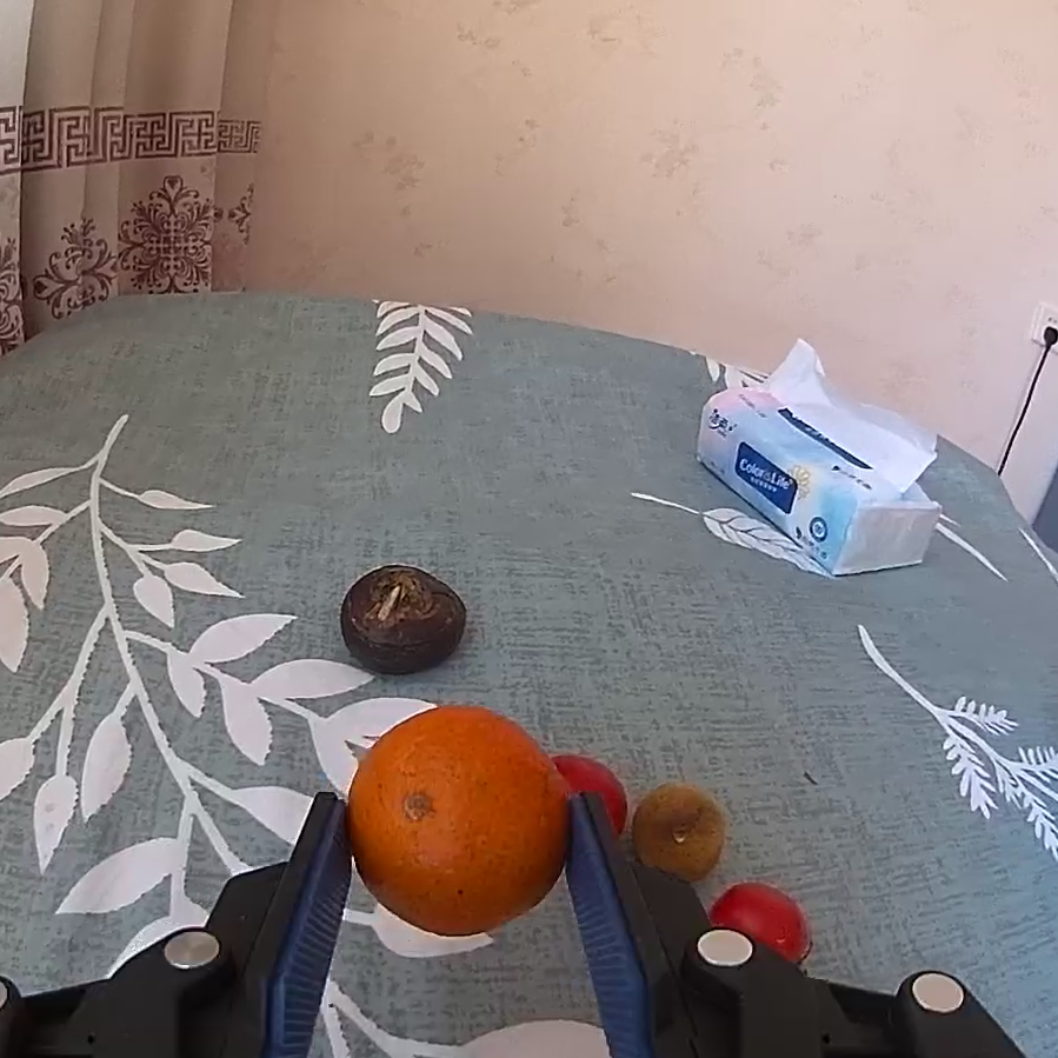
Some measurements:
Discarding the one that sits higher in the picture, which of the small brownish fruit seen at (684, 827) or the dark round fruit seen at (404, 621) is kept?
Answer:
the small brownish fruit
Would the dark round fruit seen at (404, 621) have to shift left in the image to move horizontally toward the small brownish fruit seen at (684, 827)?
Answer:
no
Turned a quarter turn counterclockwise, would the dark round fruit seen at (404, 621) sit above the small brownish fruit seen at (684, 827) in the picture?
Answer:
no
